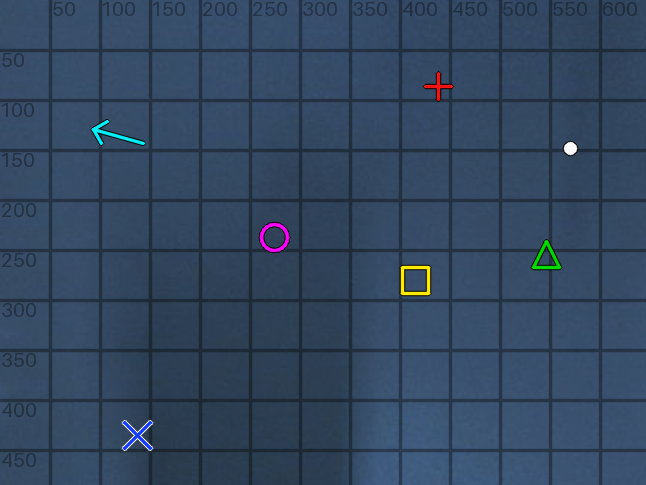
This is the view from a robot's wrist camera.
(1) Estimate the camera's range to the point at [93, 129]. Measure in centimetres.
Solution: 29.7 centimeters from the camera.
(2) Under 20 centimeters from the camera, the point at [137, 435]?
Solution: Nope.
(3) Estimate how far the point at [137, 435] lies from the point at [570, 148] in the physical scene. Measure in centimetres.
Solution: That's roughly 21.8 centimeters.
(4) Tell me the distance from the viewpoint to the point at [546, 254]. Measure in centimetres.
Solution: Approximately 27.0 centimeters.
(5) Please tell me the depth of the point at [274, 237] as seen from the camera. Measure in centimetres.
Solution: Around 28.7 centimeters.
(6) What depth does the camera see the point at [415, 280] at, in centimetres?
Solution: Approximately 27.9 centimeters.
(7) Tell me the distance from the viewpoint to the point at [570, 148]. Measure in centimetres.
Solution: Maybe 26.8 centimeters.
